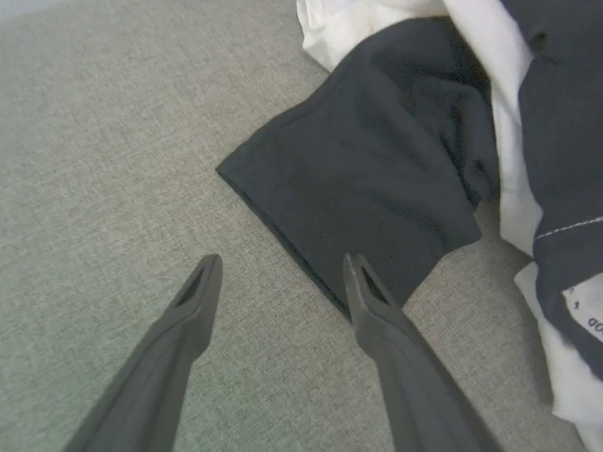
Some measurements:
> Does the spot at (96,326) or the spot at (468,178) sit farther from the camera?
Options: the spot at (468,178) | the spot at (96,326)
the spot at (468,178)
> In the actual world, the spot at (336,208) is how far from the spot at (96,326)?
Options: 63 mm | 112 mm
112 mm
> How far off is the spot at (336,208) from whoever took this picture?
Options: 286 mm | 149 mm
149 mm
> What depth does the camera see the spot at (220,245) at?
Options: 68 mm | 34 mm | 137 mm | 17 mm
137 mm
